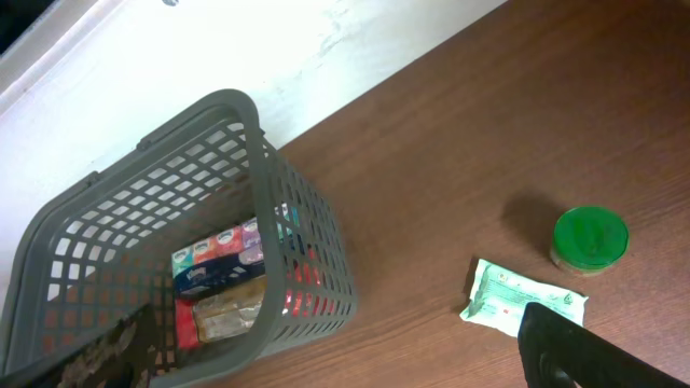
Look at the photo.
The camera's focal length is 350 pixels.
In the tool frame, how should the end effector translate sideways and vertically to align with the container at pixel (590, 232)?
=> Right by 261mm, down by 119mm
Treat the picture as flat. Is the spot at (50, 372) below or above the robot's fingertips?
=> Below
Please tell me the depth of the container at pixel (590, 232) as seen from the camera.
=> 367mm
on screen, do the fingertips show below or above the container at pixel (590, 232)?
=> Below
